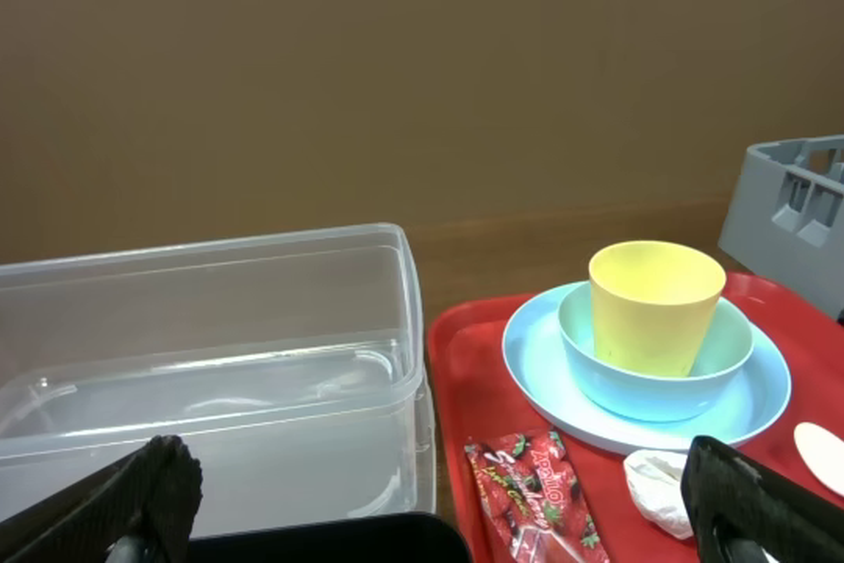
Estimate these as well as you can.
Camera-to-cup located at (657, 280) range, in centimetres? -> Approximately 32.4 cm.
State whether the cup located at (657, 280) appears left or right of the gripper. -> From what I can see, right.
